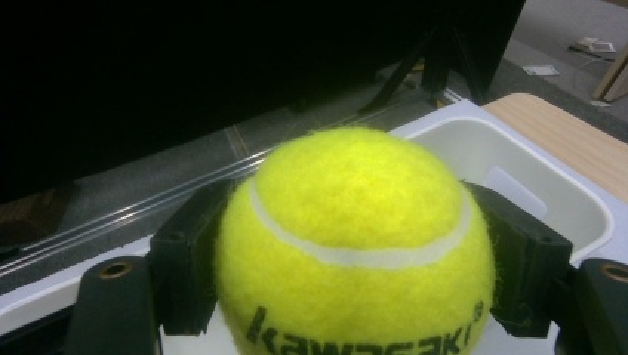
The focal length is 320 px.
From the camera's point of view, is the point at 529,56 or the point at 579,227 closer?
the point at 579,227

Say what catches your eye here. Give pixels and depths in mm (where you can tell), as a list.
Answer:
- ball (356,244)
- bin (517,184): 187 mm

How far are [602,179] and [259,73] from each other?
91.6cm

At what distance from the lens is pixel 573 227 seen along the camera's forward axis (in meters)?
0.159

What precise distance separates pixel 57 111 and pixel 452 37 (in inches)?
51.97

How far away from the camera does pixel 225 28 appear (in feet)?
2.855

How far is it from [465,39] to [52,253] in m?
1.633

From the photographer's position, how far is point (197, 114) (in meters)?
1.030

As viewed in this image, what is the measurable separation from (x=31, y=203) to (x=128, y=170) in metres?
0.322

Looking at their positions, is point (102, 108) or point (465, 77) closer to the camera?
point (102, 108)

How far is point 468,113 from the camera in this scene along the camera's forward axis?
1.119ft

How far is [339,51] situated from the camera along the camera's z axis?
44.20 inches

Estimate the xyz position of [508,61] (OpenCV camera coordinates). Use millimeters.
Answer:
(988, -592, 1609)

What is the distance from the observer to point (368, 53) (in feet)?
3.929

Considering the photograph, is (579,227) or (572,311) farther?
(579,227)

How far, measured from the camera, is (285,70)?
41.96 inches

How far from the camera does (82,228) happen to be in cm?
107.9

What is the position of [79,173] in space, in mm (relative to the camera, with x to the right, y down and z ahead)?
(-733, -15, 1001)
